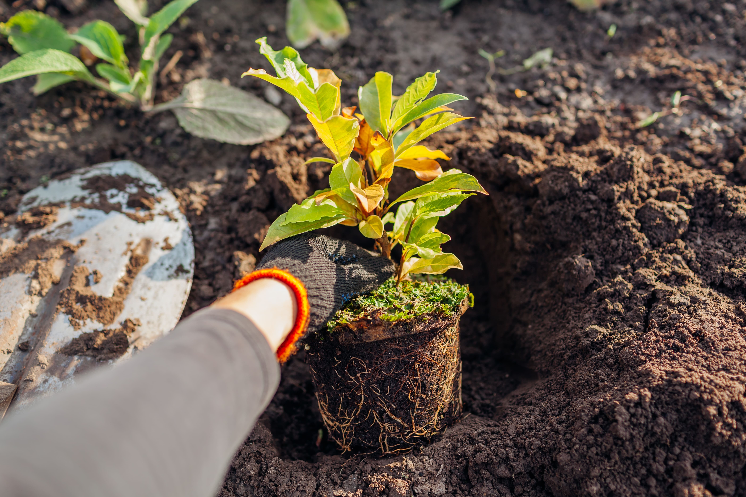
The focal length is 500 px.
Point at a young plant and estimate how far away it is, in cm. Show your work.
Position in the image: (374, 161)
Opposite edges: (265, 38), (448, 268)
Size in the image = sqrt((448 - 265)^2 + (268 - 38)^2) = 294 px
True size ≈ 27.7 cm
Distance = focal length * true size / size in the image = 500 * 27.7 / 294 = 47.1 cm
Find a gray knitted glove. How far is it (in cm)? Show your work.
Position in the image: (328, 270)
Opposite edges: (262, 258), (383, 281)
Size in the image = sqrt((383 - 262)^2 + (281 - 258)^2) = 123 px
True size ≈ 11.3 cm
Distance = focal length * true size / size in the image = 500 * 11.3 / 123 = 45.9 cm
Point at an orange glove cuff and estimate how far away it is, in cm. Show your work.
Position in the image: (299, 299)
Opposite edges: (270, 269), (295, 352)
Size in the image = sqrt((295 - 270)^2 + (352 - 269)^2) = 87 px
True size ≈ 7.0 cm
Distance = focal length * true size / size in the image = 500 * 7.0 / 87 = 40.2 cm
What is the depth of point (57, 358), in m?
0.52
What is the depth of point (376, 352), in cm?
46.3
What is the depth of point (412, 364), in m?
0.47
